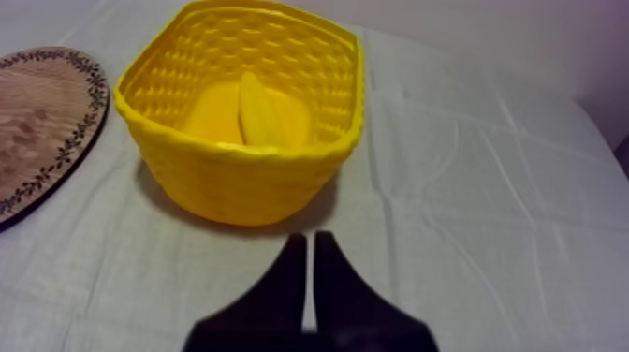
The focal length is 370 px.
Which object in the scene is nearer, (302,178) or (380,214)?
(302,178)

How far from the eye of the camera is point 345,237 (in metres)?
0.315

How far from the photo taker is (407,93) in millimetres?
492

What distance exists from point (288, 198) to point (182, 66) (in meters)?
0.179

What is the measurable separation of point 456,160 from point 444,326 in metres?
0.214

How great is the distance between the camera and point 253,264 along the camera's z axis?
0.904ft

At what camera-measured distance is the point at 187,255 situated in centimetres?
26.7

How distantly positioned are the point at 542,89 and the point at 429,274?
583 millimetres

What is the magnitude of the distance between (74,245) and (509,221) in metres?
0.435

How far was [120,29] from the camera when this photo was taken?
45.0 centimetres

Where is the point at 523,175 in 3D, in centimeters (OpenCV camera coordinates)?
(26.8, -0.2, 44.0)

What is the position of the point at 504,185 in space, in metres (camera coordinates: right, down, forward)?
(0.222, 0.011, 0.414)

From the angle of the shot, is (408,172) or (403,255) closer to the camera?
(403,255)

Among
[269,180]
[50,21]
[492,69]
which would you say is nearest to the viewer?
[269,180]

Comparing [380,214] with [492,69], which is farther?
[492,69]

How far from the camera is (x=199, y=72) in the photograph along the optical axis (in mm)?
363

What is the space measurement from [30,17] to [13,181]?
41.0 cm

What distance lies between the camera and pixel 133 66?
9.40 inches

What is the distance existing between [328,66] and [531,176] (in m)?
0.310

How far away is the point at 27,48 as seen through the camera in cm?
38.4

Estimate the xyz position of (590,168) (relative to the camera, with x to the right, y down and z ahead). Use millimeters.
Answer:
(460, -16, 510)

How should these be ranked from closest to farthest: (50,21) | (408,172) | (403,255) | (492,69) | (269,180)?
(269,180) → (403,255) → (408,172) → (50,21) → (492,69)

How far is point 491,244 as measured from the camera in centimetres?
34.7
